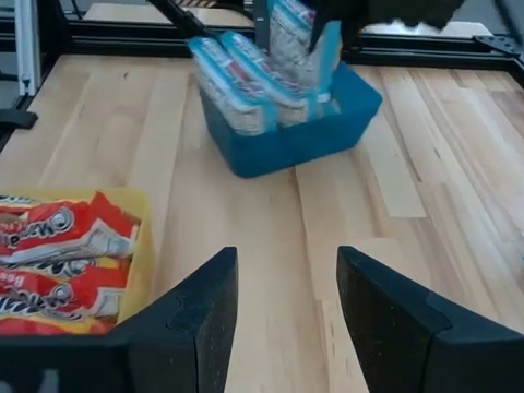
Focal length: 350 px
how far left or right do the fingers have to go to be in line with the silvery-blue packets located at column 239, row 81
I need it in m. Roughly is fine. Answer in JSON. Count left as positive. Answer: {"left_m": 0.03}
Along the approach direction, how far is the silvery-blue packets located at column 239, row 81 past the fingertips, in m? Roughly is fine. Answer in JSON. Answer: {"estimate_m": 0.26}
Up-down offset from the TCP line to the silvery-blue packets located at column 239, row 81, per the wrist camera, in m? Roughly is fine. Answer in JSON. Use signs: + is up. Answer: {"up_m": 0.04}
